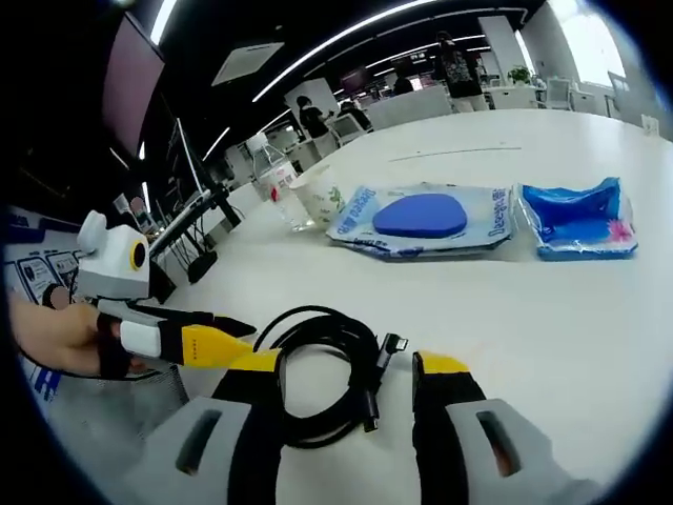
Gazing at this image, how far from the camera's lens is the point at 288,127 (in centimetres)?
444.3

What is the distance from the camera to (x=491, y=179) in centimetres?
24.7

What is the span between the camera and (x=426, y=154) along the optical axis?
421 mm

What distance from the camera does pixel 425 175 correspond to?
33.9 centimetres

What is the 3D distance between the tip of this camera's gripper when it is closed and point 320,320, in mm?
55

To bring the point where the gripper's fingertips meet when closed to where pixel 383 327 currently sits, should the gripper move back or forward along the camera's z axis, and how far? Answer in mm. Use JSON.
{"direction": "forward", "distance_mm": 31}

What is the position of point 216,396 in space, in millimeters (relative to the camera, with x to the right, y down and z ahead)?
(-49, 52, 59)

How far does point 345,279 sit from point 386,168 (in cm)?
31.7

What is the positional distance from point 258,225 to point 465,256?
48.7 centimetres

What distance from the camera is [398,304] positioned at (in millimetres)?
170

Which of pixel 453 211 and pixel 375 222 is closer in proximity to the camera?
pixel 453 211

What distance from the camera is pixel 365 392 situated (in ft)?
0.353

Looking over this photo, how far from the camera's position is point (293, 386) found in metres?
0.146

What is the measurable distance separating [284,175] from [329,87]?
571.1 centimetres

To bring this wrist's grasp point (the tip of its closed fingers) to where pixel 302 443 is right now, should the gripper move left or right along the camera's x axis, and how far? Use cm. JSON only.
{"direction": "left", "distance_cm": 4.0}

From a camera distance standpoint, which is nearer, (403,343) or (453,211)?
(403,343)

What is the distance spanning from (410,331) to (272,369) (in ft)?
0.325

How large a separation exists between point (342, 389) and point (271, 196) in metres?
0.297

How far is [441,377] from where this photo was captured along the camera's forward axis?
3.13 inches

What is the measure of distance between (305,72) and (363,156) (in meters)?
5.058

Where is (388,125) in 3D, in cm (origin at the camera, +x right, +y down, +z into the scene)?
(22.2, -69.2, 101.2)

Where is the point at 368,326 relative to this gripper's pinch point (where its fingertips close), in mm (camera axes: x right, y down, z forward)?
(6, -1, 38)

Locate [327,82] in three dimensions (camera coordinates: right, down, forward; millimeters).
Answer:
(-473, -4311, 4231)

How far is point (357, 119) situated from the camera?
2533mm

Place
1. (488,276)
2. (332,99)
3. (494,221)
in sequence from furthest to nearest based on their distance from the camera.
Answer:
(332,99) > (494,221) > (488,276)

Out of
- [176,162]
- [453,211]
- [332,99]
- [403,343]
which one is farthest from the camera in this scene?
[332,99]

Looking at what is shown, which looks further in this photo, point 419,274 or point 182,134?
point 182,134
